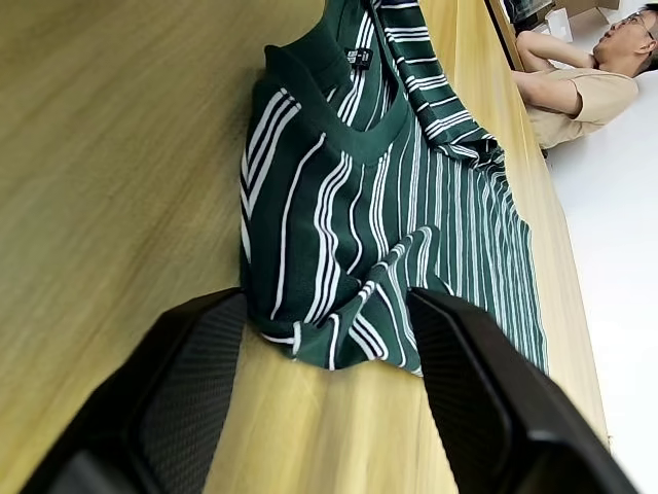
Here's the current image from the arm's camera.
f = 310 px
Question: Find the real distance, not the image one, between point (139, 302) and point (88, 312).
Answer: 0.5 in

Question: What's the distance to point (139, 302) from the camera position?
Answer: 3.5 in

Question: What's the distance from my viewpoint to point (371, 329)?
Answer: 6.1 in

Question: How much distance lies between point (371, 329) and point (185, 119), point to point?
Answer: 4.7 in

